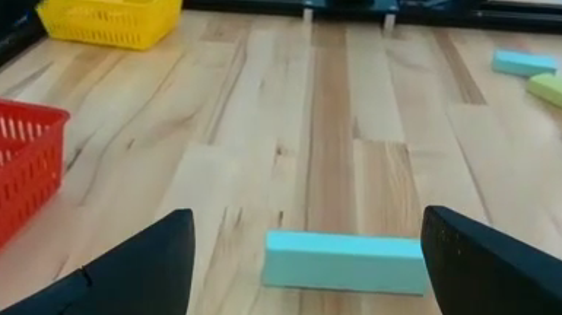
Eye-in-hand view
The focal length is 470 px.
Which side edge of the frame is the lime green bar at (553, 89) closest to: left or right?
right

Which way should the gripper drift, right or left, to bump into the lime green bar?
right

